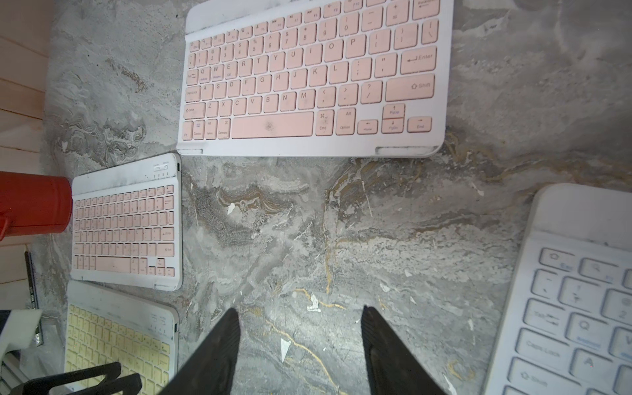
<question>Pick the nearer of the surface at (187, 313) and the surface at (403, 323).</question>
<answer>surface at (403, 323)</answer>
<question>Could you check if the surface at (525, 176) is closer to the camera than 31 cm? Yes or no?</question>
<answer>yes</answer>
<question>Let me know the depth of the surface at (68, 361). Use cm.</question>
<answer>33.8</answer>
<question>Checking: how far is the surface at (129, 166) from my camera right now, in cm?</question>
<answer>29.8</answer>
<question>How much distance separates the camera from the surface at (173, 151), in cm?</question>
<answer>27.0</answer>
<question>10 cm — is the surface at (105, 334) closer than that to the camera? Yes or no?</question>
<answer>no</answer>
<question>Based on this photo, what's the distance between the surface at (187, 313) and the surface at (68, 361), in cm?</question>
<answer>27.6</answer>
